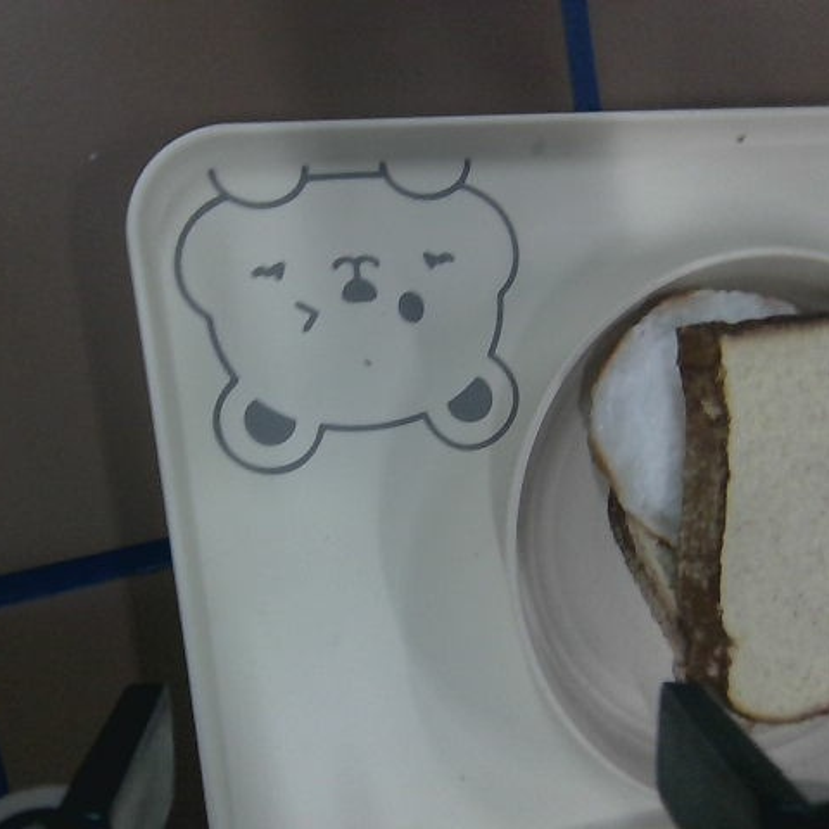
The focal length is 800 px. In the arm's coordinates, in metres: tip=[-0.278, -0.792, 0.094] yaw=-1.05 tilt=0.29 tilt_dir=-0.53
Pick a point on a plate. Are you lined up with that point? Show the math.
Plate: at (600, 651)
Spot straight below the gripper: (310, 610)
Error right in the picture ≈ 0.100 m
Error up in the picture ≈ -0.021 m
Picture right, in the arm's axes = (cos(yaw), sin(yaw)) = (cos(-1.05), sin(-1.05)) = (0.498, -0.867)
Picture up, in the arm's axes = (-sin(yaw), cos(yaw)) = (0.867, 0.498)
Move = error right × picture right + error up × picture up = 0.100 × (0.498, -0.867) + (-0.021) × (0.867, 0.498) = (0.032, -0.097) m
Goal = tip + move = (-0.278, -0.792) + (0.032, -0.097) = (-0.246, -0.889) m
Distance to move = √(0.032² + (-0.097)²) = 0.102 m
Lined up (within 0.02 m)? 0.102 ≥ 0.02, so no
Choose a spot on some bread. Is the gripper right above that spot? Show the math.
Bread: at (783, 591)
Spot straight below the gripper: (310, 610)
Error right in the picture ≈ 0.139 m
Error up in the picture ≈ 0.003 m
Picture right, in the arm's axes = (cos(yaw), sin(yaw)) = (cos(-1.05), sin(-1.05)) = (0.498, -0.867)
Picture up, in the arm's axes = (-sin(yaw), cos(yaw)) = (0.867, 0.498)
Move = error right × picture right + error up × picture up = 0.139 × (0.498, -0.867) + 0.003 × (0.867, 0.498) = (0.072, -0.119) m
Goal = tip + move = (-0.278, -0.792) + (0.072, -0.119) = (-0.206, -0.911) m
Distance to move = √(0.072² + (-0.119)²) = 0.139 m
Lined up (within 0.02 m)? 0.139 ≥ 0.02, so no
